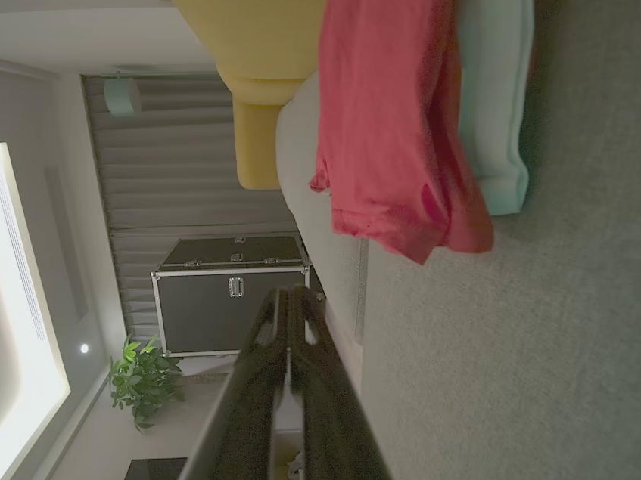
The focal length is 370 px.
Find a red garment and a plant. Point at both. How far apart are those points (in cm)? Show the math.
Red garment: at (392, 119), depth ~ 16.2 cm
Plant: at (141, 378), depth ~ 330.2 cm
Offset in the image plane ~ 168.7 cm
Depth offset = 330.2 - 16.2 = 314.0 cm
Distance = sqrt(offset in the image plane**2 + depth offset**2) = sqrt(168.7**2 + 314.0**2) = 356.4 cm
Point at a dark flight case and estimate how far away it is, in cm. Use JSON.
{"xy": [232, 291], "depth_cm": 282.5}
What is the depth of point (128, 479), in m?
2.739
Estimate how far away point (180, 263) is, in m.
2.910
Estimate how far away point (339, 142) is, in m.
0.235
